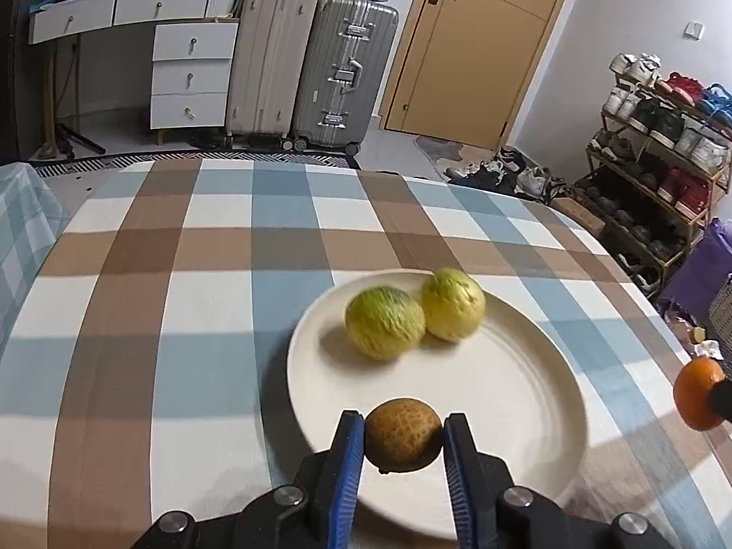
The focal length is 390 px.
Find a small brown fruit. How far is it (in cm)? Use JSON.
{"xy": [404, 427], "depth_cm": 12.4}
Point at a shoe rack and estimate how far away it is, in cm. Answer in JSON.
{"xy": [719, 182], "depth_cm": 109.8}
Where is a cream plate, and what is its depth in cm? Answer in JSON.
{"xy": [508, 376], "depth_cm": 27.6}
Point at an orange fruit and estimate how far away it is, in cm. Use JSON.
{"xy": [694, 381], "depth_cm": 16.3}
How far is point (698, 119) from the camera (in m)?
1.040
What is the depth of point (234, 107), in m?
1.324
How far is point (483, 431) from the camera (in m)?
0.236
